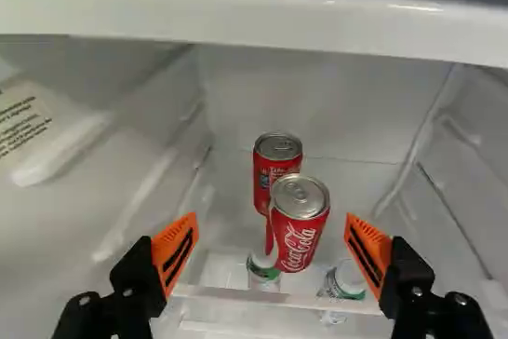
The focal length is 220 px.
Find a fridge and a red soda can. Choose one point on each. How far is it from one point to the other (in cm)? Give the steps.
Fridge: at (133, 67), depth: about 19.3 cm
Red soda can: at (300, 200), depth: about 19.6 cm
Offset across the image: about 18.9 cm
Depth offset = 19.6 - 19.3 = 0.3 cm
Distance = sqrt(offset across the image^2 + depth offset^2) = sqrt(18.9^2 + 0.3^2) = 18.9 cm
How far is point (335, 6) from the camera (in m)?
0.068
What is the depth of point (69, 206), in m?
0.146
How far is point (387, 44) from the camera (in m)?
0.075
